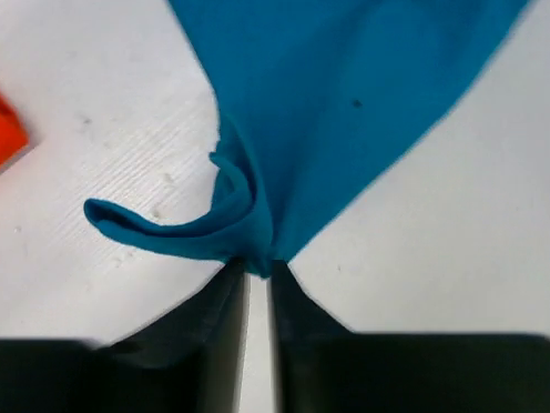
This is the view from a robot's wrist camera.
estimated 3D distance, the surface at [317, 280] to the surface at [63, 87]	24.4 centimetres
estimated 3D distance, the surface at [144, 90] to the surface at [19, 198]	12.4 centimetres
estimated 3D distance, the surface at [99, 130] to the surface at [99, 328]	15.4 centimetres
